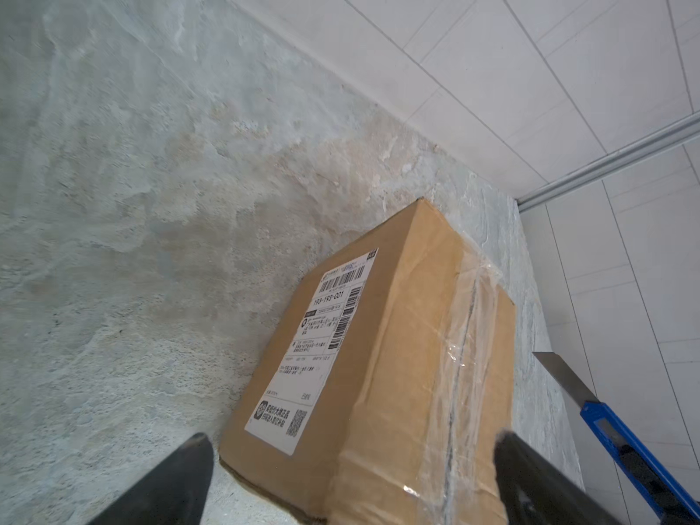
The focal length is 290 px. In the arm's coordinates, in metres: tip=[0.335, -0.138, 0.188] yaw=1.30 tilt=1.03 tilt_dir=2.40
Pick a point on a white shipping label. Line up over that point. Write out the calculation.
White shipping label: pixel (310, 355)
Spot straight below the gripper: (206, 428)
Error right in the picture ~ 0.030 m
Error up in the picture ~ 0.042 m
Picture right, in the arm's axes = (cos(yaw), sin(yaw)) = (cos(1.30), sin(1.30)) = (0.267, 0.964)
Picture up, in the arm's axes = (-sin(yaw), cos(yaw)) = (-0.964, 0.267)
Move = error right * picture right + error up * picture up = 0.030 * (0.267, 0.964) + 0.042 * (-0.964, 0.267) = (-0.032, 0.040) m
Target = tip + move = (0.335, -0.138) + (-0.032, 0.040) = (0.303, -0.098) m
Distance to move = sqrt((-0.032)**2 + 0.040**2) = 0.051 m
Already lined up (within 0.02 m)? 0.051 >= 0.02, so no
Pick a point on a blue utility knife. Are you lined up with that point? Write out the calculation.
Blue utility knife: pixel (619, 432)
Spot straight below the gripper: (206, 428)
Error right in the picture ~ 0.280 m
Error up in the picture ~ -0.005 m
Picture right, in the arm's axes = (cos(yaw), sin(yaw)) = (cos(1.30), sin(1.30)) = (0.267, 0.964)
Picture up, in the arm's axes = (-sin(yaw), cos(yaw)) = (-0.964, 0.267)
Move = error right * picture right + error up * picture up = 0.280 * (0.267, 0.964) + (-0.005) * (-0.964, 0.267) = (0.080, 0.269) m
Target = tip + move = (0.335, -0.138) + (0.080, 0.269) = (0.415, 0.131) m
Distance to move = sqrt(0.080**2 + 0.269**2) = 0.281 m
Lined up (within 0.02 m)? 0.281 >= 0.02, so no
